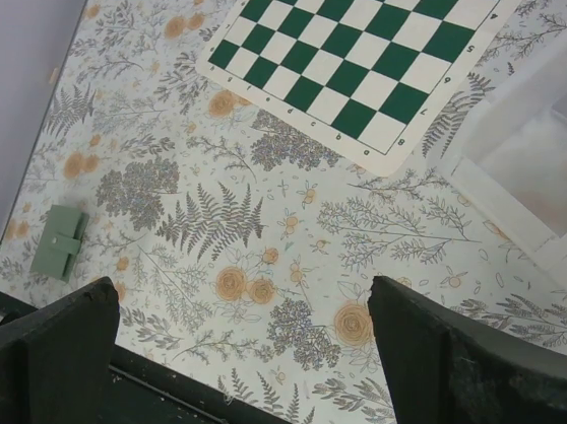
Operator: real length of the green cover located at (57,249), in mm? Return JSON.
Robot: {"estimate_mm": 104}
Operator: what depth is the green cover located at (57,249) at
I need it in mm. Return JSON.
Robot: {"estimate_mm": 632}
